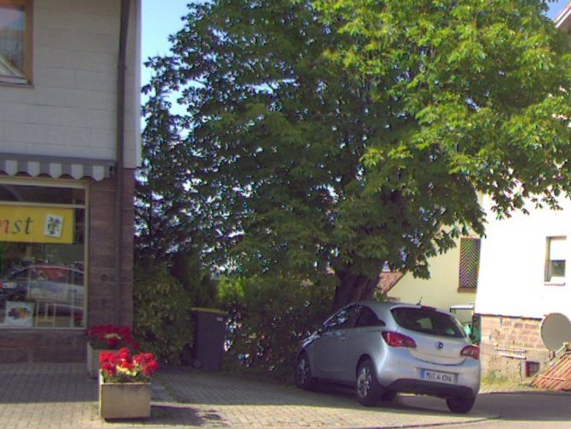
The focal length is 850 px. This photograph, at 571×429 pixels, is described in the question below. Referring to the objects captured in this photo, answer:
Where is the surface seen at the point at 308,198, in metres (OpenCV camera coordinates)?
(0.43, -0.26, 14.92)

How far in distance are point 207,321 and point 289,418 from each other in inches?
241

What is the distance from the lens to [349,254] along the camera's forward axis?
47.7 ft

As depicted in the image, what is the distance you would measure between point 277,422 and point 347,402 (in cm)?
184

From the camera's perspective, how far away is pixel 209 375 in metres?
12.6

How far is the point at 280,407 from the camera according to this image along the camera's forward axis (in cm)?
952

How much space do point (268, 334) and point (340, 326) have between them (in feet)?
15.5

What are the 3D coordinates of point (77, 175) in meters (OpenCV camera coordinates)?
(-3.03, -0.53, 12.85)

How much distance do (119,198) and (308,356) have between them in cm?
374

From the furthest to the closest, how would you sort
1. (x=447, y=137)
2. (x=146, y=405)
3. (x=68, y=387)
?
1. (x=447, y=137)
2. (x=68, y=387)
3. (x=146, y=405)

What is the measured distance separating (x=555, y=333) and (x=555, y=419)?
12.5 meters

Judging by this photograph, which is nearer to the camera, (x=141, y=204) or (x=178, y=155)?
(x=178, y=155)

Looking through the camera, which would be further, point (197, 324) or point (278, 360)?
point (278, 360)

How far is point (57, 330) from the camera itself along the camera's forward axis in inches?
497

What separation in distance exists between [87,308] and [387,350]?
463 cm

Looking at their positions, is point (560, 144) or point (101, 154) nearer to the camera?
point (101, 154)

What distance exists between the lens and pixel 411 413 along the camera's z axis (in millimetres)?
9797

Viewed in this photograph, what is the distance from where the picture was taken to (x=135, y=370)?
8.80 m

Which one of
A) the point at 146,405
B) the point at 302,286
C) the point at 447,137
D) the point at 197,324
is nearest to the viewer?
the point at 146,405

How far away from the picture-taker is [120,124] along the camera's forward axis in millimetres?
13039

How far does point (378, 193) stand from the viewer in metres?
15.5

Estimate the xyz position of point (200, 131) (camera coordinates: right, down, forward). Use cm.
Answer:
(-137, -129, 1429)

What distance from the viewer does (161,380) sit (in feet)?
35.7
